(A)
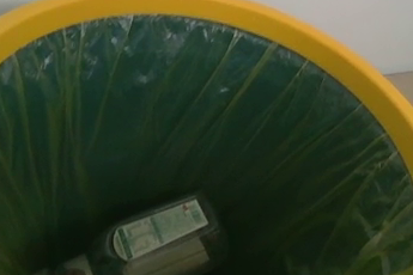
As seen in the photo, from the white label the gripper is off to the right.
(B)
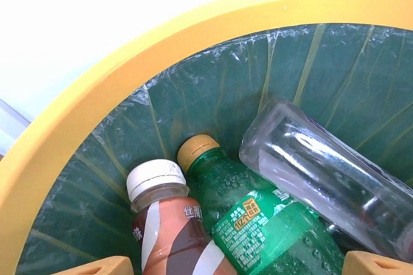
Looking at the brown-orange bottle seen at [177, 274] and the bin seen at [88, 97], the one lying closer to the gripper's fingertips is the brown-orange bottle.
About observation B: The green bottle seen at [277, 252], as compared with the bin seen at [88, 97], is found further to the right in the image.
